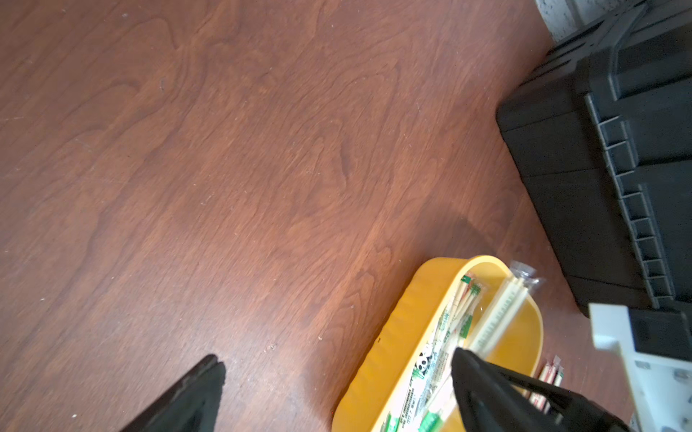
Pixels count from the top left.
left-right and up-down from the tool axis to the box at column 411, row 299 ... right 2.7 in / down 3.5 in
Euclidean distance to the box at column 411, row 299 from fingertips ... 6.5 in
